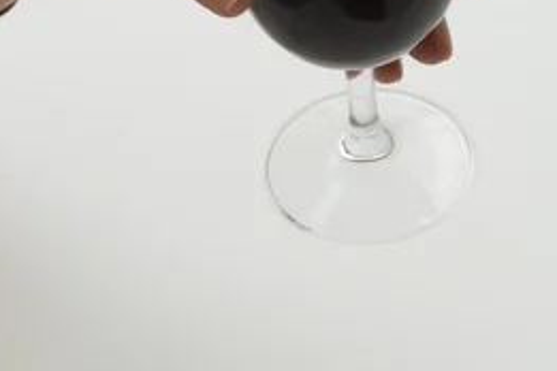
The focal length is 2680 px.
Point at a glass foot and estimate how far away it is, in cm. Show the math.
Location: (372, 182)
Edge pixels: (267, 180), (472, 160)
Apparent size = √((472 - 267)² + (180 - 160)²) = 206 px
Physical size ≈ 6.2 cm
Distance from the camera = focal length · physical size / apparent size = 2680 · 6.2 / 206 = 80.7 cm
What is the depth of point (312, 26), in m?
0.707
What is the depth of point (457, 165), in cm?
80.0
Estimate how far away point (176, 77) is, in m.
0.848
